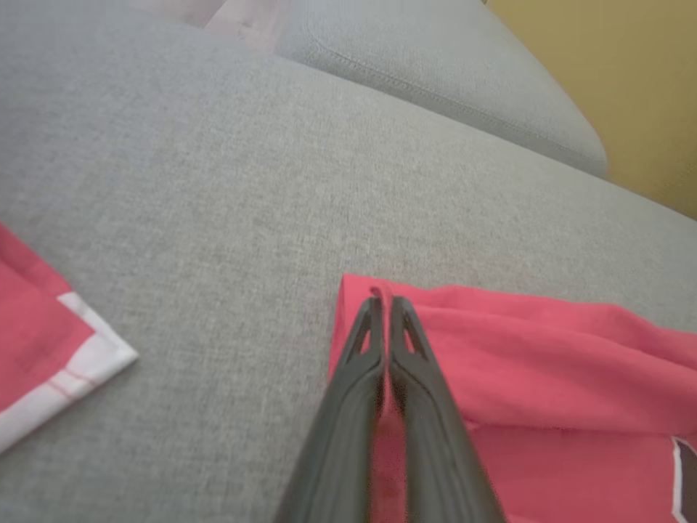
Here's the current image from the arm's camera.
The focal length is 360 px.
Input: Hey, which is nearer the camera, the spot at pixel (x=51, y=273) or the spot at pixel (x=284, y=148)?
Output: spot at pixel (x=51, y=273)
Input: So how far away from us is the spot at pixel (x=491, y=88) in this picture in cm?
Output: 50.4
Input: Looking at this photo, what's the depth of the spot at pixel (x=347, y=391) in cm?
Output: 7.1
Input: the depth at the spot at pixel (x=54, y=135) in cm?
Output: 15.8
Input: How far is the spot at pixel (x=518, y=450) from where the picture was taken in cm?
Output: 11.5
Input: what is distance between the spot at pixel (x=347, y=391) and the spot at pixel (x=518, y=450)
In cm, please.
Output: 8.5
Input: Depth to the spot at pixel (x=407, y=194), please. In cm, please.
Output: 19.9
